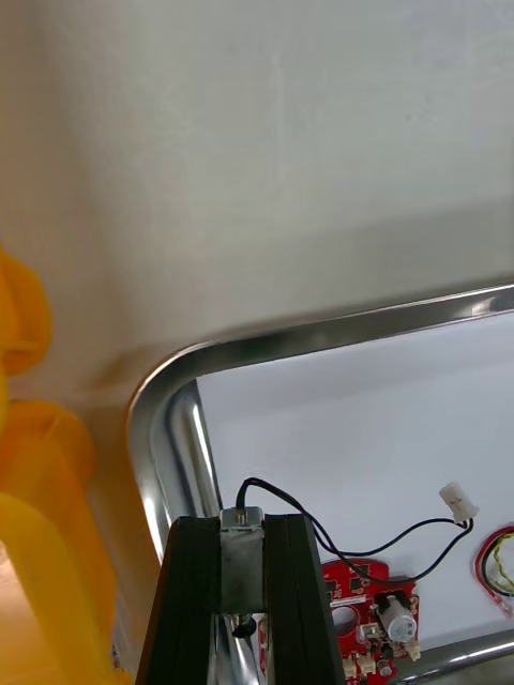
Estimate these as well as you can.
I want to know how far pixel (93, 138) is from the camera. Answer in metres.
0.151
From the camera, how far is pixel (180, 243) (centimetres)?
16.5
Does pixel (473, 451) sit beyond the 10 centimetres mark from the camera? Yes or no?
yes
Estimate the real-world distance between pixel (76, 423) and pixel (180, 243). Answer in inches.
3.4
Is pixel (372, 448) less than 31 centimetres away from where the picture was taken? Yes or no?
yes
